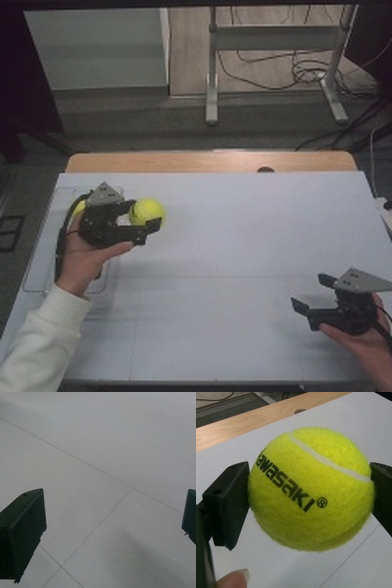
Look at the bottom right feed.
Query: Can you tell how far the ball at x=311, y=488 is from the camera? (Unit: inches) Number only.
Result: 3.2
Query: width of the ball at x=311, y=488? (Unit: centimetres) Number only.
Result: 6.7
